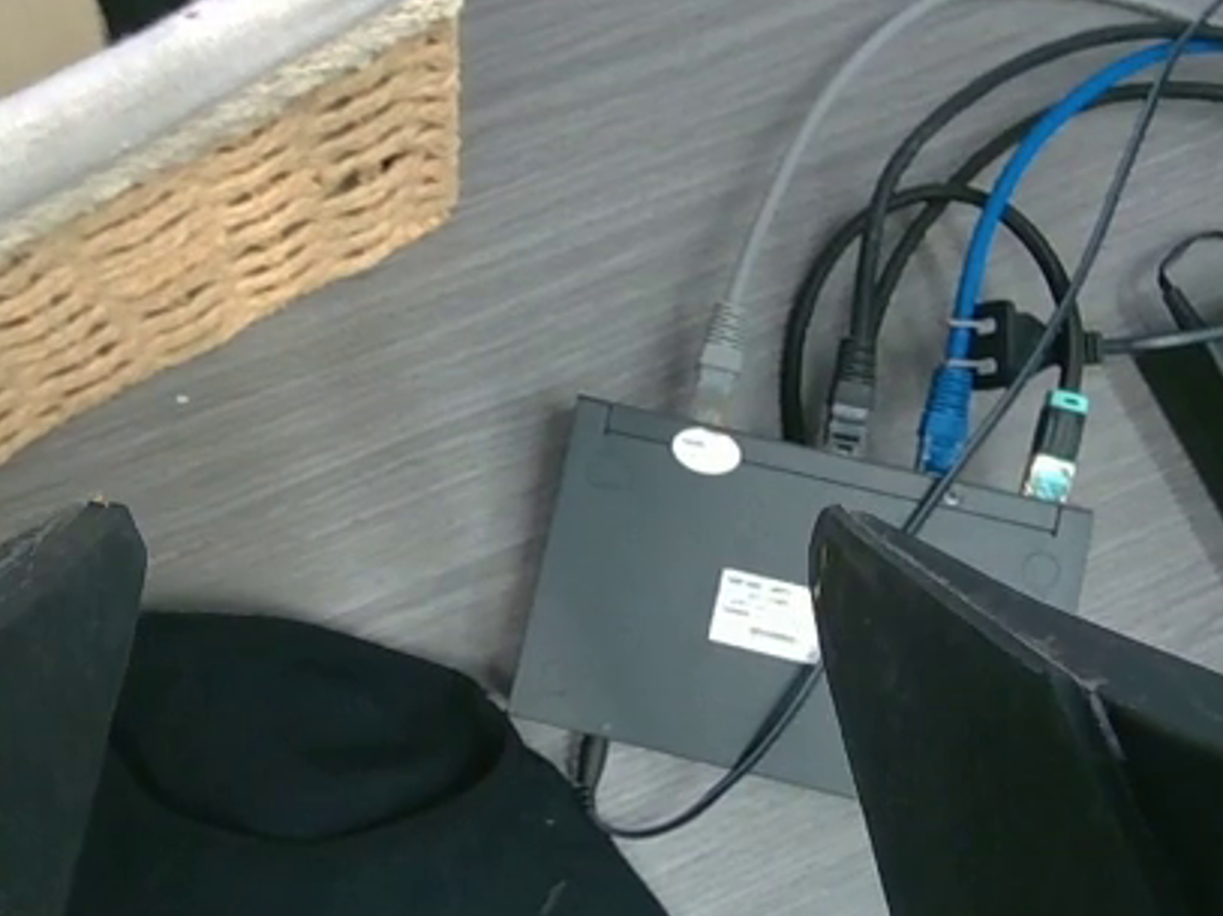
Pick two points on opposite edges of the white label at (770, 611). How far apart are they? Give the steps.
True size ≈ 2.2 cm
Edge pixels: (760, 654), (778, 580)
Apparent size = √((778 − 760)² + (654 − 580)²) = 76 px
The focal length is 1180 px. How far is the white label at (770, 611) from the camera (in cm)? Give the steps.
Distance = focal length × true size ÷ apparent size = 1180 × 2.2 ÷ 76 = 34.2 cm
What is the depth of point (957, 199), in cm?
40.2
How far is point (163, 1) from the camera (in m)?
0.414
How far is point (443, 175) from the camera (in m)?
0.370
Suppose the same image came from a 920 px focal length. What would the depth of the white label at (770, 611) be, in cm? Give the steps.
Distance = focal length × true size ÷ apparent size = 920 × 2.2 ÷ 76 = 26.6 cm
